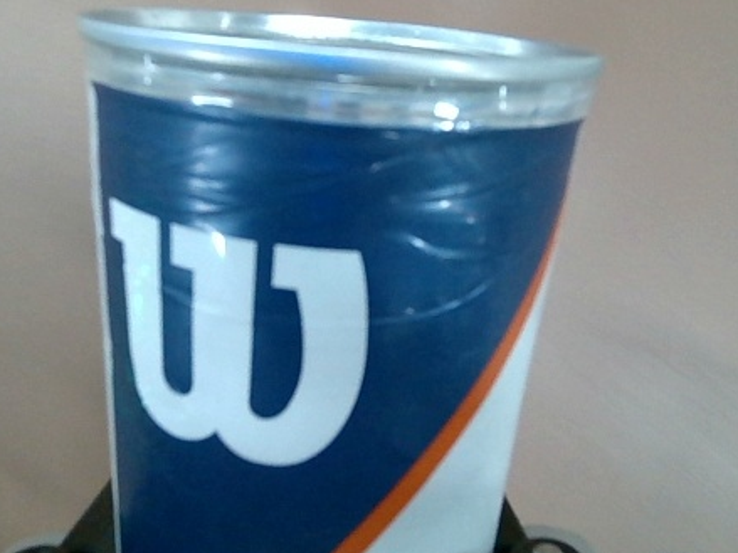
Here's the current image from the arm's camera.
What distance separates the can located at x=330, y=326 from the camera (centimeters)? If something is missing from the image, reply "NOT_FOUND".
9.5 centimetres

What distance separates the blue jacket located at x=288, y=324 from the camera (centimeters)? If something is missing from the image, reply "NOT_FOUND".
NOT_FOUND

